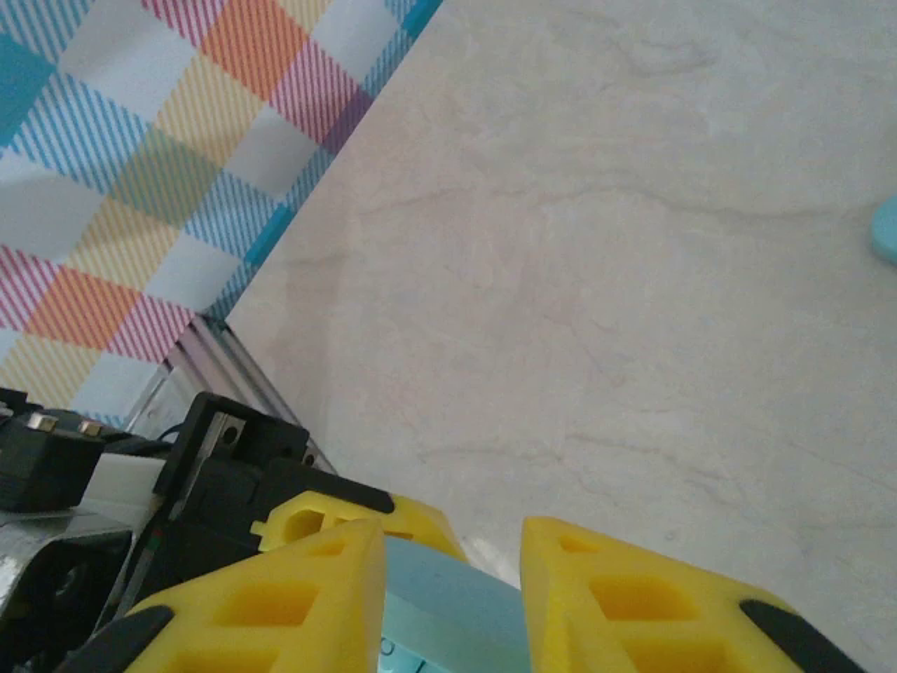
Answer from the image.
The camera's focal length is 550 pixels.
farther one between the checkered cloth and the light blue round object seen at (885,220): the checkered cloth
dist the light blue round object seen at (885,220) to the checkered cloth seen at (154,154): 62 centimetres
